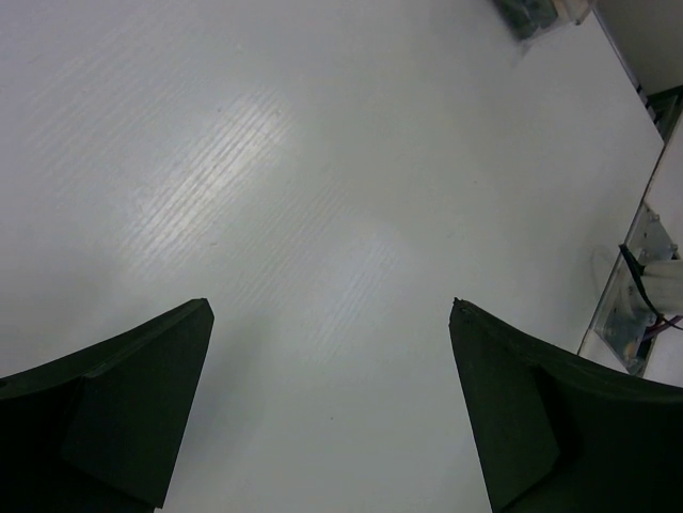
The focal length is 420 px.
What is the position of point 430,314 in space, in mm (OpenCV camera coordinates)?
(75, 51, 368)

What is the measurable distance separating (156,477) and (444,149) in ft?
1.13

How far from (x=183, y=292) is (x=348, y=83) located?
20.4 centimetres

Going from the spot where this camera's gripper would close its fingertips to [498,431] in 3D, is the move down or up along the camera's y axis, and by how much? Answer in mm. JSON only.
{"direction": "down", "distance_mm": 24}

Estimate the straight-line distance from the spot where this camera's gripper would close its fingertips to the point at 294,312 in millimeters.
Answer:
160

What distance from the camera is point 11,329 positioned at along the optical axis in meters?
0.22

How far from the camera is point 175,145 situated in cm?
26.8

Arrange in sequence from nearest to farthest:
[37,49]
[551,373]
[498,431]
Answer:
1. [551,373]
2. [498,431]
3. [37,49]

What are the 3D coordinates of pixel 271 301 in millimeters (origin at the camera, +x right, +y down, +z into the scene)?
(-52, 32, 296)

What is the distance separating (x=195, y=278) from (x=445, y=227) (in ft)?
0.73

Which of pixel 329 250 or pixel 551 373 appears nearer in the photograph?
pixel 551 373

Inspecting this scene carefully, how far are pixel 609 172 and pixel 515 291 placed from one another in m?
0.23

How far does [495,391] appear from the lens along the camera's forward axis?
10.4 centimetres

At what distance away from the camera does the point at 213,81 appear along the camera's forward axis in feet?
0.92

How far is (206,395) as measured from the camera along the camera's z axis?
0.27m

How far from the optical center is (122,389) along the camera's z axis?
92mm

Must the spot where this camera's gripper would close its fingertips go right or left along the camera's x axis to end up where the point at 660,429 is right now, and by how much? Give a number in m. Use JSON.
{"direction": "right", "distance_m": 0.045}

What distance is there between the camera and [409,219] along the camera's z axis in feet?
1.18

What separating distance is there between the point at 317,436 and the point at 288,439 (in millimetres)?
23

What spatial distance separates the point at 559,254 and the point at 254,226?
1.142 ft

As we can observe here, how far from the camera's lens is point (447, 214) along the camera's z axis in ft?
1.25

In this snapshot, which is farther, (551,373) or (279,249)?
(279,249)

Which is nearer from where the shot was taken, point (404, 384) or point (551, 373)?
point (551, 373)

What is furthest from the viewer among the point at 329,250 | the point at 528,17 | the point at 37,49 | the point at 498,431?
the point at 528,17

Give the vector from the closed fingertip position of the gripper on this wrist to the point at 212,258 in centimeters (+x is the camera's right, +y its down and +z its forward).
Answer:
(-8.1, -1.8, 12.8)

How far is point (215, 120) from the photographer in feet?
0.92

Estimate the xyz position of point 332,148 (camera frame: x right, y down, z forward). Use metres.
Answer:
(-0.010, -0.084, 0.325)
